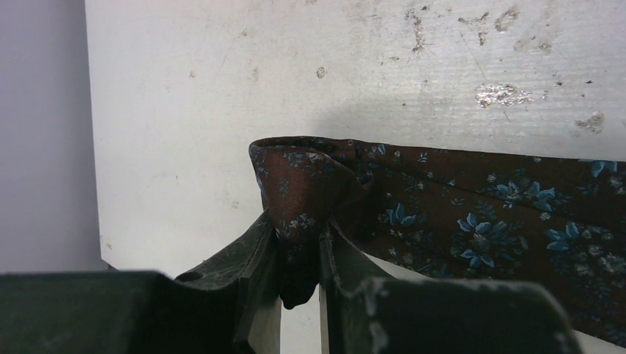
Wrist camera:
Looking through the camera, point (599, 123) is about 4.9 inches away.
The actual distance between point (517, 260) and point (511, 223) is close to 0.6 inches.
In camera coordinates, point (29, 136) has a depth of 15.9 inches.
